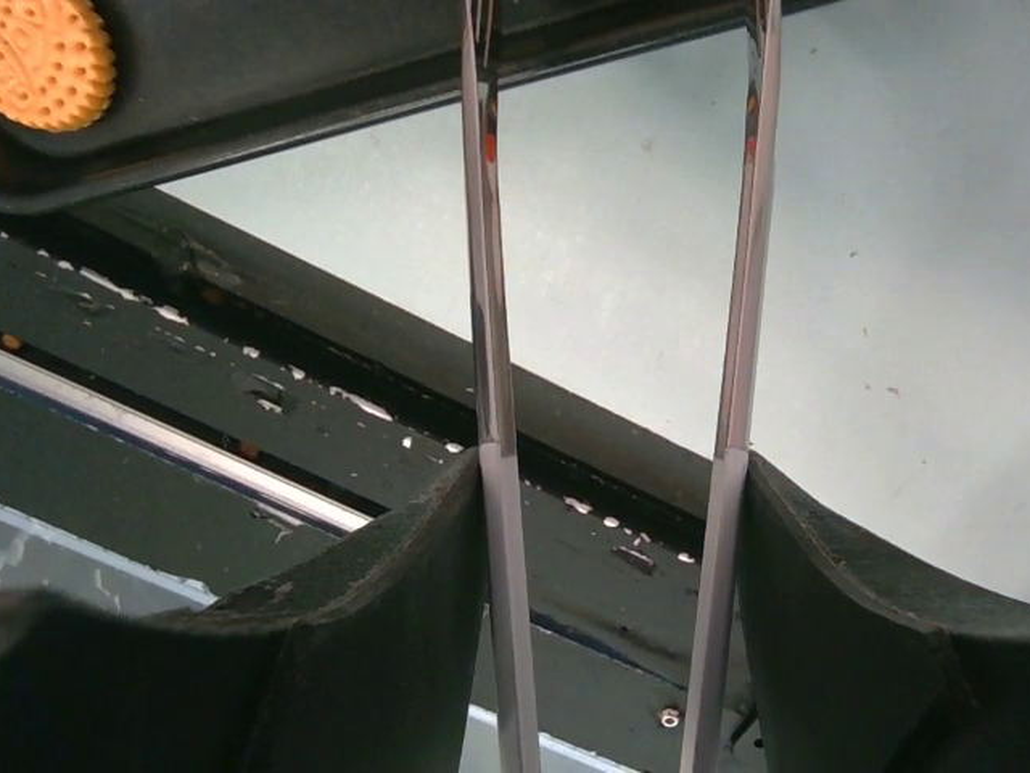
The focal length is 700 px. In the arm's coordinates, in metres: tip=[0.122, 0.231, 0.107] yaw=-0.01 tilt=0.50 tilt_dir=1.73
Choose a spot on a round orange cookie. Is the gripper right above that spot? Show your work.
Round orange cookie: pixel (29, 52)
Going straight down, the gripper lands at: (641, 327)
Gap right in the picture ~ -0.182 m
Gap up in the picture ~ 0.086 m
Picture right, in the arm's axes = (cos(yaw), sin(yaw)) = (cos(-0.01), sin(-0.01)) = (1.000, -0.010)
Picture up, in the arm's axes = (-sin(yaw), cos(yaw)) = (0.010, 1.000)
Move = gap right * picture right + gap up * picture up = -0.182 * (1.000, -0.010) + 0.086 * (0.010, 1.000) = (-0.181, 0.088) m
New position = tip + move = (0.122, 0.231) + (-0.181, 0.088) = (-0.059, 0.319) m
Distance to move = sqrt((-0.181)**2 + 0.088**2) = 0.201 m
Lined up (within 0.02 m)? 0.201 >= 0.02, so no
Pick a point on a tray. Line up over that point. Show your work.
Tray: pixel (251, 76)
Going straight down, the gripper lands at: (641, 327)
Gap right in the picture ~ -0.121 m
Gap up in the picture ~ 0.080 m
Picture right, in the arm's axes = (cos(yaw), sin(yaw)) = (cos(-0.01), sin(-0.01)) = (1.000, -0.010)
Picture up, in the arm's axes = (-sin(yaw), cos(yaw)) = (0.010, 1.000)
Move = gap right * picture right + gap up * picture up = -0.121 * (1.000, -0.010) + 0.080 * (0.010, 1.000) = (-0.120, 0.081) m
New position = tip + move = (0.122, 0.231) + (-0.120, 0.081) = (0.002, 0.312) m
Distance to move = sqrt((-0.120)**2 + 0.081**2) = 0.145 m
Lined up already (within 0.02 m)? 0.145 >= 0.02, so no
